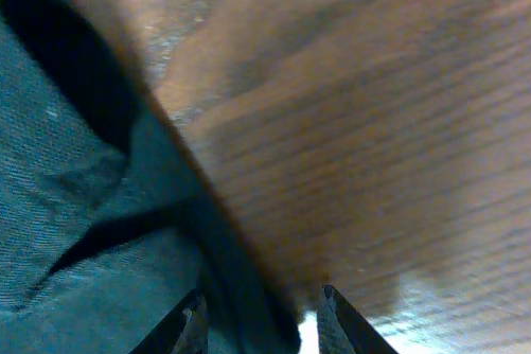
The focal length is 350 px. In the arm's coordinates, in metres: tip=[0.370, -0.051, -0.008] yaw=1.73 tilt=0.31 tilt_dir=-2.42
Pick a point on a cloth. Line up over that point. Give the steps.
Cloth: at (55, 164)
Going straight down, the gripper lands at: (262, 308)
Offset right in the image ≈ -0.061 m
Offset up in the image ≈ 0.040 m
Image right, in the arm's axes = (cos(yaw), sin(yaw)) = (cos(1.73), sin(1.73)) = (-0.159, 0.987)
Image up, in the arm's axes = (-sin(yaw), cos(yaw)) = (-0.987, -0.159)
Move = offset right × image right + offset up × image up = -0.061 × (-0.159, 0.987) + 0.040 × (-0.987, -0.159) = (-0.030, -0.067) m
Target = tip + move = (0.370, -0.051) + (-0.030, -0.067) = (0.340, -0.118) m
Distance to move = √((-0.030)² + (-0.067)²) = 0.073 m
Already lined up (within 0.02 m)? 0.073 ≥ 0.02, so no
